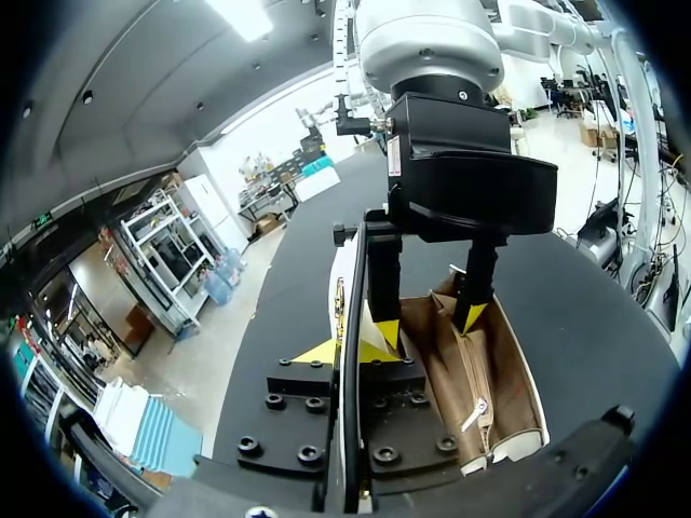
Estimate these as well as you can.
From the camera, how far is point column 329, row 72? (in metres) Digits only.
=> 4.53
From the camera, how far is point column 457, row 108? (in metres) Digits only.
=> 0.09
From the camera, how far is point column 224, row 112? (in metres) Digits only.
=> 4.39
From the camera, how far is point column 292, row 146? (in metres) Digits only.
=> 5.29
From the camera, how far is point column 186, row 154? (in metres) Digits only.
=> 4.47
